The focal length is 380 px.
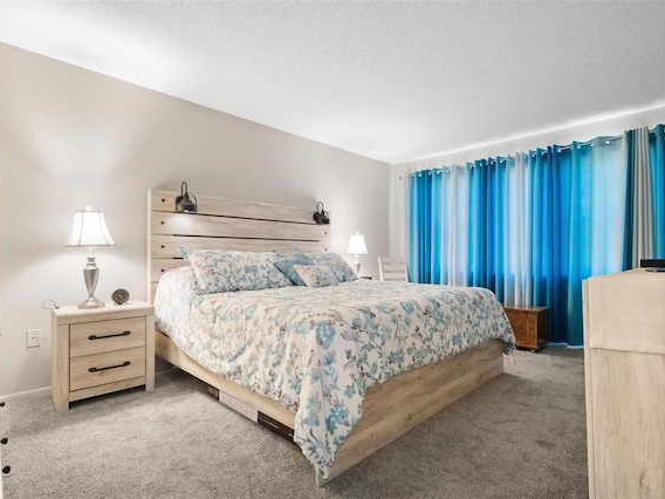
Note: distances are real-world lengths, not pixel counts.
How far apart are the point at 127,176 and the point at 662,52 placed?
411cm

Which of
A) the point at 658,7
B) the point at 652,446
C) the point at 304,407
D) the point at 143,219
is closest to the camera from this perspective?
the point at 652,446

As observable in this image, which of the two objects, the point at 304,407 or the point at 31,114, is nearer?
the point at 304,407

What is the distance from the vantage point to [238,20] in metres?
2.32

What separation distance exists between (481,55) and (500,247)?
2.56 m

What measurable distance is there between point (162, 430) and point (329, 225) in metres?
3.00

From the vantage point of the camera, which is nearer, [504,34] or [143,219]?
[504,34]

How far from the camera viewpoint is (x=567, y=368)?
3183 millimetres

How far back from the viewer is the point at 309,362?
165 centimetres

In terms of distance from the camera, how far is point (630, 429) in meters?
0.75

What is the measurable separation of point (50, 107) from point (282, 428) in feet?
9.08

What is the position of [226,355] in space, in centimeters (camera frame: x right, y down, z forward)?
(-62, 63, 226)

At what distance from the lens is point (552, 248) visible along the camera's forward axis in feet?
13.5

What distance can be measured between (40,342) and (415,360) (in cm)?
263

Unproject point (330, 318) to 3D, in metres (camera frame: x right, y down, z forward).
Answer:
(-0.01, 0.32, 1.78)

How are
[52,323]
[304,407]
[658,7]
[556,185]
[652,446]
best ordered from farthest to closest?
[556,185], [52,323], [658,7], [304,407], [652,446]

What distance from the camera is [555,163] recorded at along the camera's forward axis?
4107 mm

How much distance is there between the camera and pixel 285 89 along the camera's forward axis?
3.25 meters

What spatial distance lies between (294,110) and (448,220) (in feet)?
8.43

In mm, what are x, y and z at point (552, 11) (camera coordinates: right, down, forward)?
(1280, -1386, 2138)

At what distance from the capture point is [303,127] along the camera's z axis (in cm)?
419

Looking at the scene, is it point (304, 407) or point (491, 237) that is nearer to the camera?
point (304, 407)

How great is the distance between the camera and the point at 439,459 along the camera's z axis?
1.80 metres
